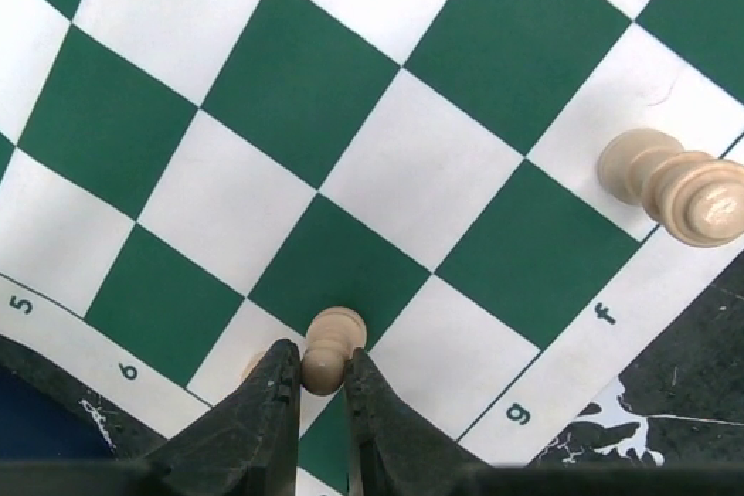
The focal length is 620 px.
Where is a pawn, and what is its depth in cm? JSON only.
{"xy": [697, 193], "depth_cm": 10.3}
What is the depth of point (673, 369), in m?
0.162
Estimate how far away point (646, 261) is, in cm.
15.3
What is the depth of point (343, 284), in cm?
16.7
